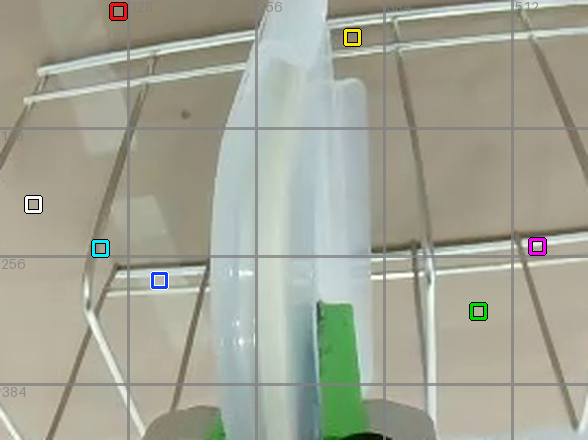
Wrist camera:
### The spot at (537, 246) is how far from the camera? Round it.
11 in

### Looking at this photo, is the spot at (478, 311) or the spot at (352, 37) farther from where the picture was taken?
the spot at (478, 311)

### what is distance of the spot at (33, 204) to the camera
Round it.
11 in

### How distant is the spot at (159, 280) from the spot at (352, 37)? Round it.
5 in

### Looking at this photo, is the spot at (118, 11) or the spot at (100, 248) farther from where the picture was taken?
the spot at (100, 248)

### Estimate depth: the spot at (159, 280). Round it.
12 in

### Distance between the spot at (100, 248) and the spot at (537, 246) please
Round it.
6 in

